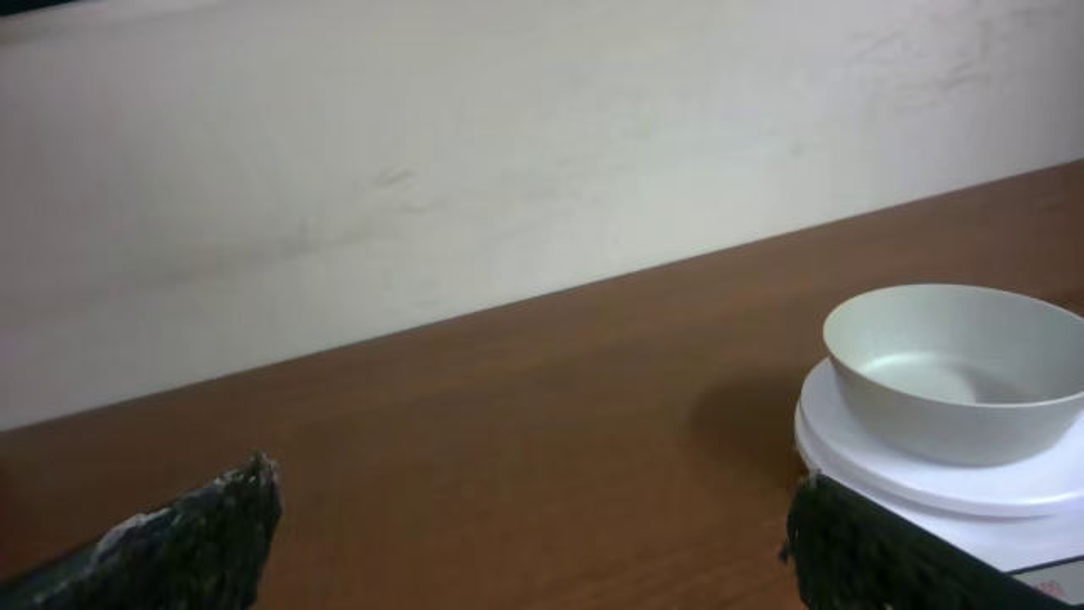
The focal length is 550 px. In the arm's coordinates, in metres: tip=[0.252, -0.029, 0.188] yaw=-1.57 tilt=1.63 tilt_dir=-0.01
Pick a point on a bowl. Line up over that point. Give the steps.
Bowl: pixel (954, 368)
Spot straight below the gripper: below the picture
Gap right in the picture: about 0.219 m
Gap up in the picture: about 0.211 m
Picture right, in the arm's axes = (cos(yaw), sin(yaw)) = (cos(-1.57), sin(-1.57)) = (0.001, -1.000)
Picture up, in the arm's axes = (-sin(yaw), cos(yaw)) = (1.000, 0.001)
Move = gap right * picture right + gap up * picture up = 0.219 * (0.001, -1.000) + 0.211 * (1.000, 0.001) = (0.211, -0.219) m
Goal = tip + move = (0.252, -0.029) + (0.211, -0.219) = (0.463, -0.248) m
Distance to move = sqrt(0.211^2 + (-0.219)^2) = 0.304 m
Lined up before moving (within 0.02 m)? 0.304 >= 0.02, so no
